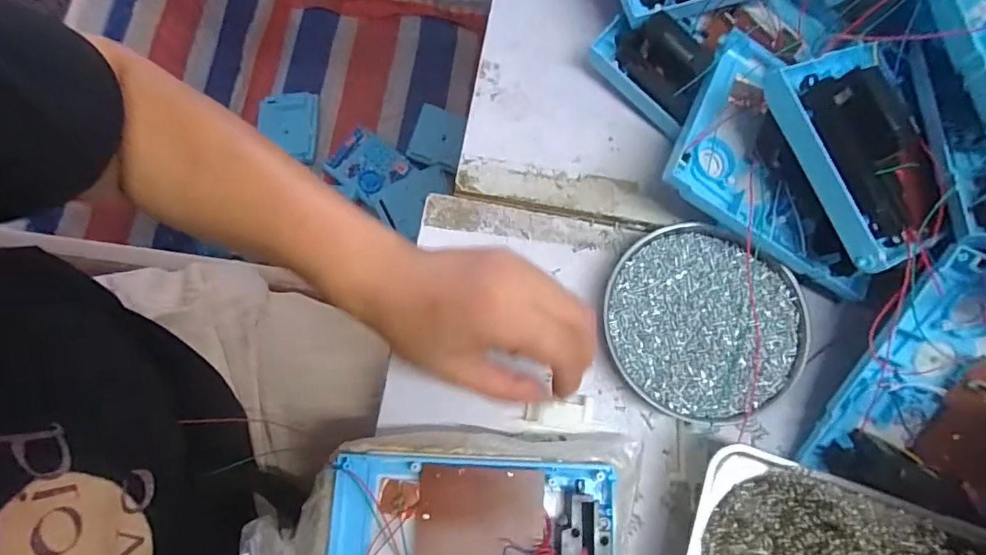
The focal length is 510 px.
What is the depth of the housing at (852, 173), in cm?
30.6
